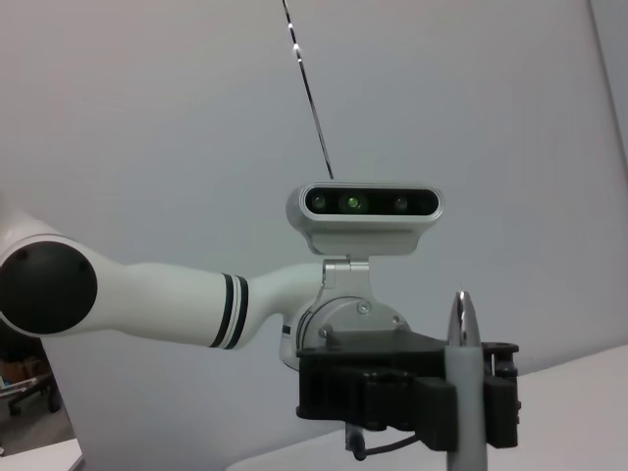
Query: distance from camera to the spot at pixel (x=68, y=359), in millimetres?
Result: Roughly 757 millimetres
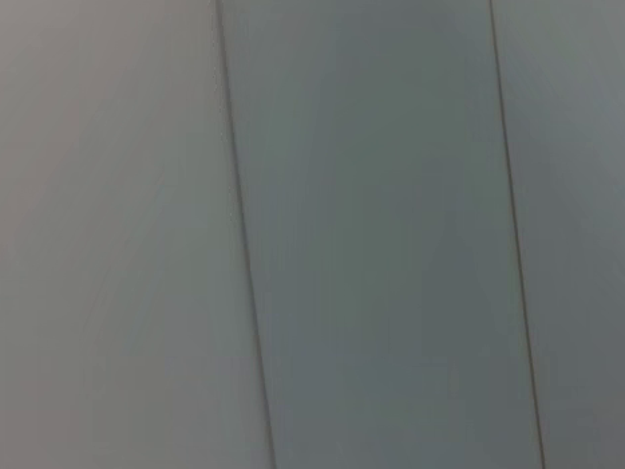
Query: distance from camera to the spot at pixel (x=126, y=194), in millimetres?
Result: Roughly 849 millimetres
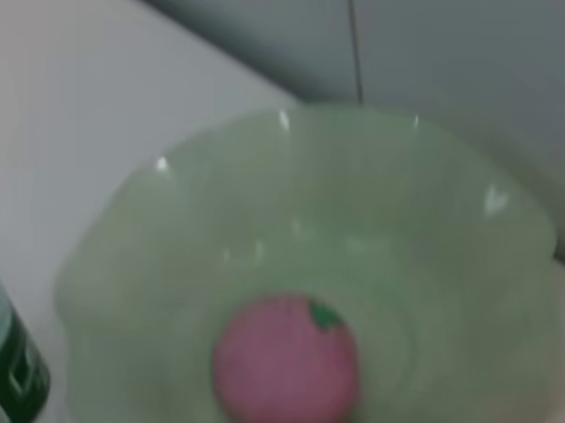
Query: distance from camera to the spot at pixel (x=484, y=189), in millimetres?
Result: Roughly 485 millimetres
